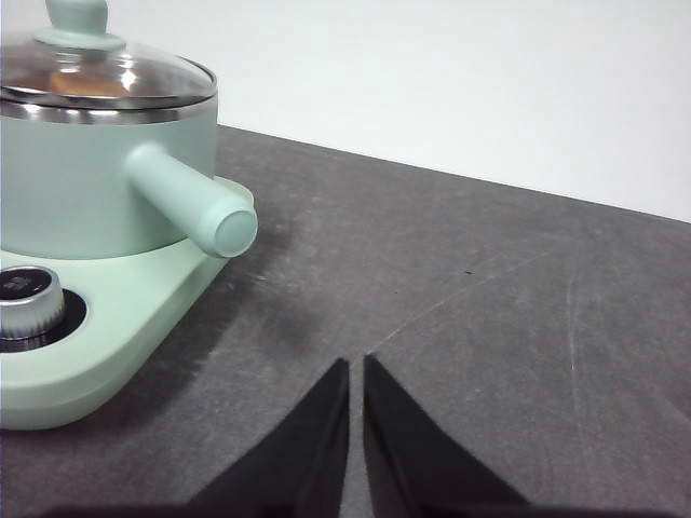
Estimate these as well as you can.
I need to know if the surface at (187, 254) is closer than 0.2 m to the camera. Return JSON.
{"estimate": false}
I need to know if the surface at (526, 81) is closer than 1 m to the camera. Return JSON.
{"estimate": true}
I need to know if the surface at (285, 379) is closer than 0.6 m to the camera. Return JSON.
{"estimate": true}
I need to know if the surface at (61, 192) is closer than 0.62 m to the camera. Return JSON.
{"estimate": true}
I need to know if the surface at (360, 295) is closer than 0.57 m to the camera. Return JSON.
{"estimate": true}
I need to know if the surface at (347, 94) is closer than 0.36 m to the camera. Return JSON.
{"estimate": false}
